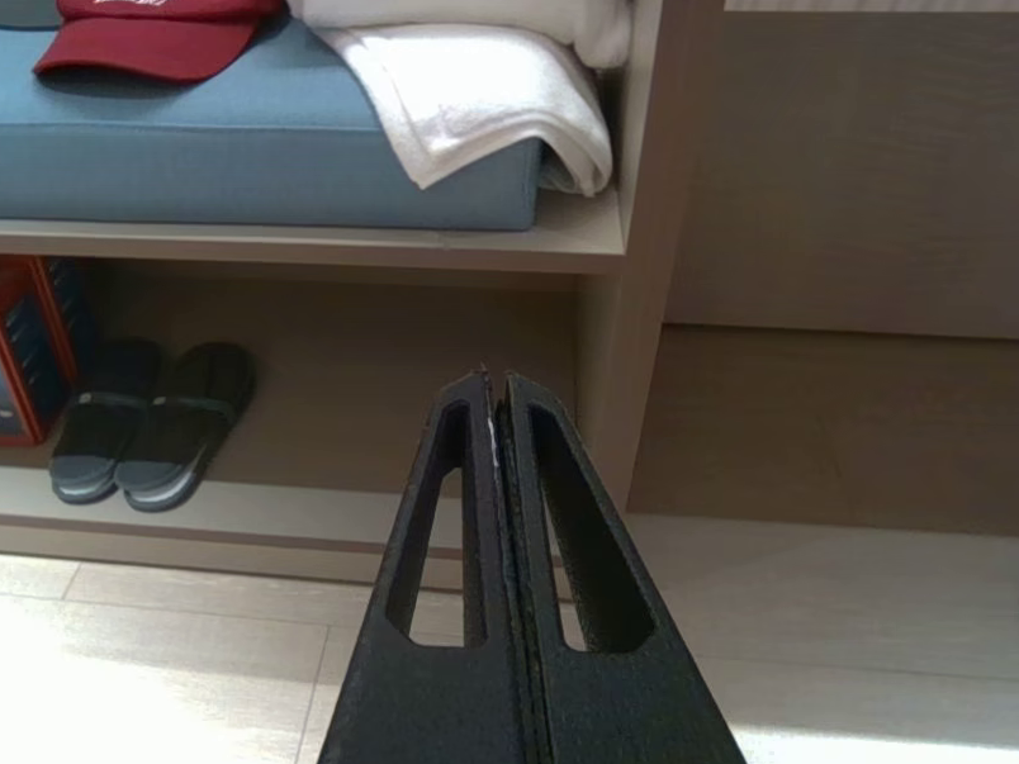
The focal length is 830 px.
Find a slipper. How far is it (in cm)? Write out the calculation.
Position in the image: (192, 418)
Edge pixels: (152, 408), (220, 446)
Apparent size = sqrt((220 - 152)**2 + (446 - 408)**2) = 78 px
Actual size ~ 9.7 cm
Depth = focal length * actual size / apparent size = 830 * 9.7 / 78 = 103.2 cm
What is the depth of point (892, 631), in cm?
85.9
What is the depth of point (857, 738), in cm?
77.6
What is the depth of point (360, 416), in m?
1.021
